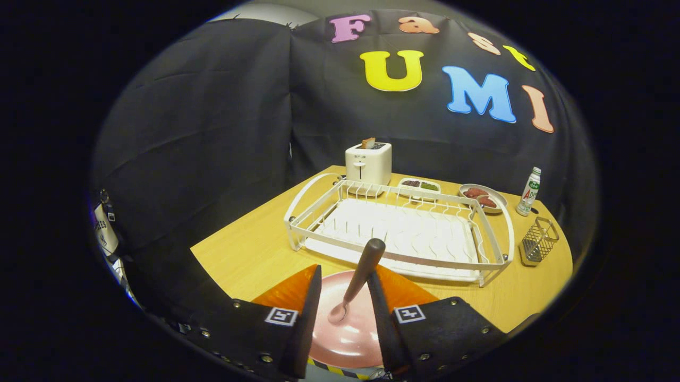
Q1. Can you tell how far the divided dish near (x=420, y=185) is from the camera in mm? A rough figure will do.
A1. 625 mm

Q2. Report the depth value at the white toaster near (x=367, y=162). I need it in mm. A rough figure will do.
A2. 505 mm

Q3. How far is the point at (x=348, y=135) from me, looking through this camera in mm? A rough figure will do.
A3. 856 mm

